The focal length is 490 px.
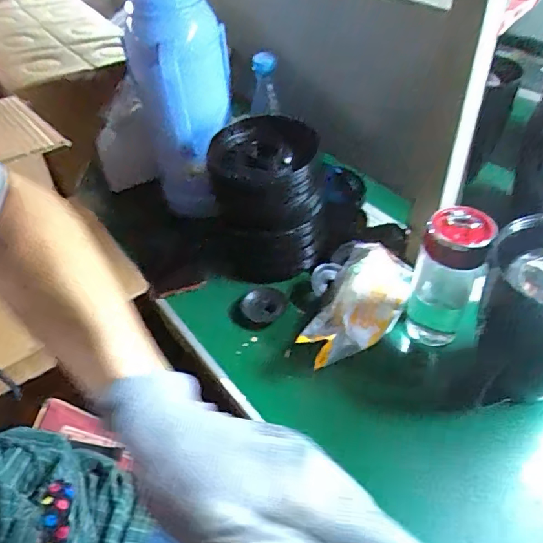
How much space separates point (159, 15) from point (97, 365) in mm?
501

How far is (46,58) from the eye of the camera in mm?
716

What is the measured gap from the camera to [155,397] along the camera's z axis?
0.863ft

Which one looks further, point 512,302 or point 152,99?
point 152,99

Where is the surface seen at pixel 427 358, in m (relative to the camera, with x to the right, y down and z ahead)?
(0.190, 0.106, 0.596)

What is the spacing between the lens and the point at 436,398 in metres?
0.563

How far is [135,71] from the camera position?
66.0cm

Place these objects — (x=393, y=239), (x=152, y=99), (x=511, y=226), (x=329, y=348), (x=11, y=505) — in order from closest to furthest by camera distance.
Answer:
(x=11, y=505)
(x=511, y=226)
(x=329, y=348)
(x=152, y=99)
(x=393, y=239)

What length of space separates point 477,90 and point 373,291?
260 mm

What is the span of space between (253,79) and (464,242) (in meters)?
0.416

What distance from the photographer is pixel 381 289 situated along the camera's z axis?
629 millimetres

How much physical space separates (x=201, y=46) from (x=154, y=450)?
1.713ft

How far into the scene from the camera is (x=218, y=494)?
22.1cm

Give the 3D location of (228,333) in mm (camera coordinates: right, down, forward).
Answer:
(-56, 80, 635)

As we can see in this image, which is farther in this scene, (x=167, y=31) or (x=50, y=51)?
(x=50, y=51)

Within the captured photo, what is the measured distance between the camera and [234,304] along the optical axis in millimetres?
656

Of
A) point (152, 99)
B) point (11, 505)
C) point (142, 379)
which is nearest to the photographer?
point (142, 379)

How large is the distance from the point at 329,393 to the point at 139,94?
1.572 ft

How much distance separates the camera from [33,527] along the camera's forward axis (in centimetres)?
35.9

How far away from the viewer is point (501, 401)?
0.542 m

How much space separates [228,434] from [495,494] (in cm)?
36.4

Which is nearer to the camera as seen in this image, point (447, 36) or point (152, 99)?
point (447, 36)

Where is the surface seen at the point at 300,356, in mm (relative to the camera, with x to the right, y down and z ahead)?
(36, 105, 605)
